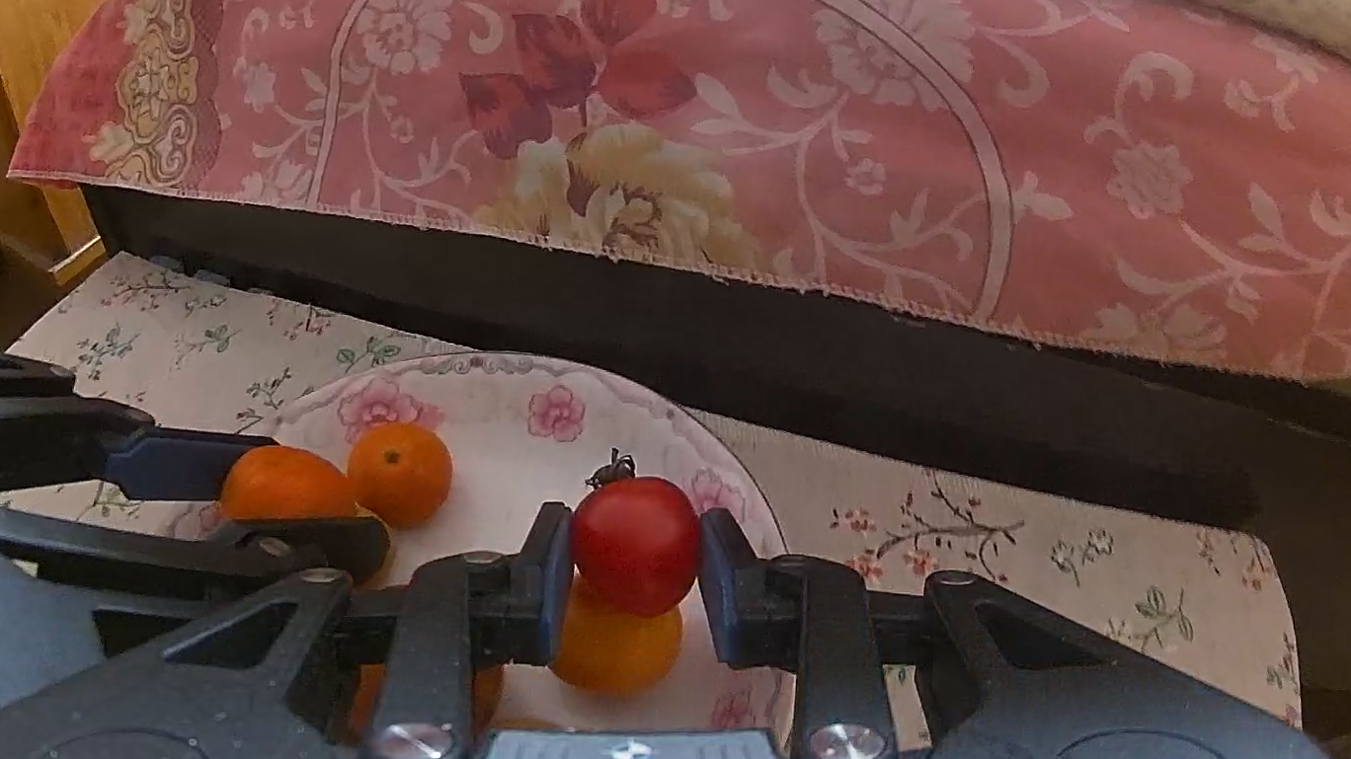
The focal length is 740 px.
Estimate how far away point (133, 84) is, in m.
0.309
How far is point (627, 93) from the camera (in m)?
0.216
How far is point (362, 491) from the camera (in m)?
0.206
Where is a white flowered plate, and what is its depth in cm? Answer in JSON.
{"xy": [525, 427], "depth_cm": 23.3}
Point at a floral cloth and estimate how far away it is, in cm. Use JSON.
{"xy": [207, 356], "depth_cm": 29.8}
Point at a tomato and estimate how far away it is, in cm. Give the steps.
Position in the image: (635, 530)
Edges: (602, 599), (671, 483)
Span in pixels = sqrt((671 - 602)^2 + (599 - 483)^2) = 135 px
Physical span: about 2.7 cm
Depth = focal length * physical span / span in pixels = 740 * 2.7 / 135 = 14.8 cm
